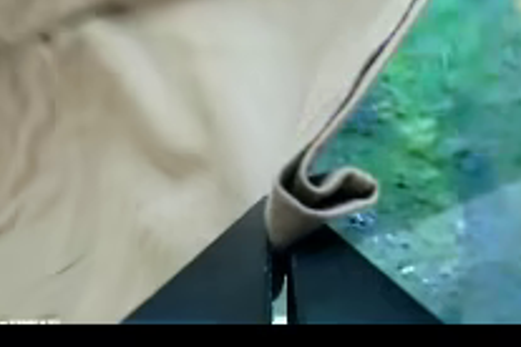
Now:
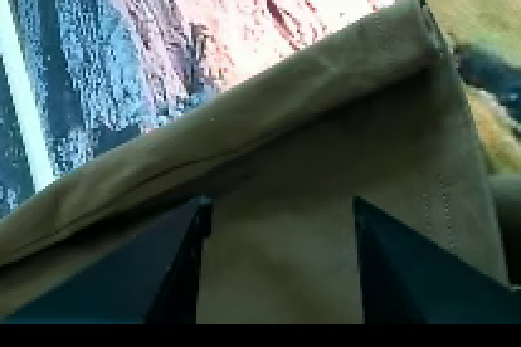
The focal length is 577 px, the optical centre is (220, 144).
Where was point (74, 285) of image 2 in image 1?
on the gripper
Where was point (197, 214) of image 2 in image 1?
on the gripper
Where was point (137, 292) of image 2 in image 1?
on the gripper
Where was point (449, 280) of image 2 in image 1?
on the gripper
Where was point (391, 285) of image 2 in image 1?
on the gripper
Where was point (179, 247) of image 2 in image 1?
on the gripper
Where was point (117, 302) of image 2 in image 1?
on the gripper
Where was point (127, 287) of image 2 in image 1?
on the gripper
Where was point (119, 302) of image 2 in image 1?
on the gripper
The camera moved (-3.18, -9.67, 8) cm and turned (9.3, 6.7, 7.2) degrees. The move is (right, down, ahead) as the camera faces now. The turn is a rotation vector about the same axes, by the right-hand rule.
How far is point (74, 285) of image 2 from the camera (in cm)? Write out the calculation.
In image 1: it moves with the camera, so can't triangulate
Depth ~ 11.1 cm
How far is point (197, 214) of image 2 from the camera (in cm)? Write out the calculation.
In image 1: it moves with the camera, so can't triangulate
Depth ~ 15.1 cm
